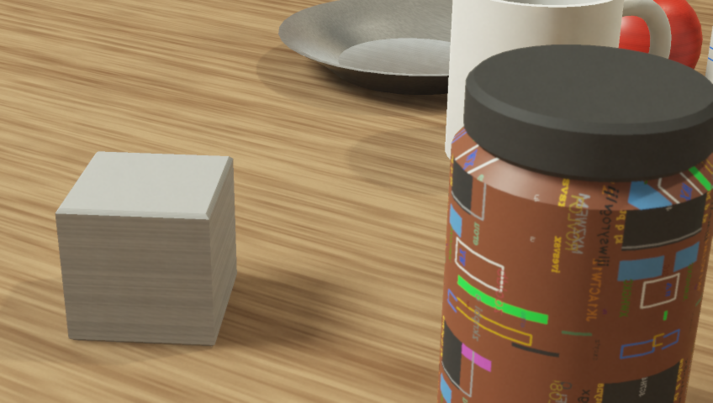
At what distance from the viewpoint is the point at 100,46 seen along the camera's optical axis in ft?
2.275

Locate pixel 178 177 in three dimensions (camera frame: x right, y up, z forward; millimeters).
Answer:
(-62, 8, 398)

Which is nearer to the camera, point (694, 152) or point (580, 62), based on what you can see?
point (694, 152)

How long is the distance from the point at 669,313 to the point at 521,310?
0.123ft

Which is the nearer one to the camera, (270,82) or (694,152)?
(694,152)

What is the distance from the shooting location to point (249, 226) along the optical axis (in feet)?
1.566

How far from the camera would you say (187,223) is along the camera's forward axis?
1.222ft

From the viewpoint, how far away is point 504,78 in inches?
11.56

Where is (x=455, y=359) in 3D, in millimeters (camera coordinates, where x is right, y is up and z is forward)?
(27, -43, 313)

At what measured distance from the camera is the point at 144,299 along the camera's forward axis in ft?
1.265

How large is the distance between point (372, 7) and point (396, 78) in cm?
13.3

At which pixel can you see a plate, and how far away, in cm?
(377,42), 69.6 cm

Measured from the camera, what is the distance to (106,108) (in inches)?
23.56

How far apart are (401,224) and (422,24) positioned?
0.261 meters

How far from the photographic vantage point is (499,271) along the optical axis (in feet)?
0.945

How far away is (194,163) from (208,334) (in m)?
0.062

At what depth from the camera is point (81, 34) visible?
716 millimetres
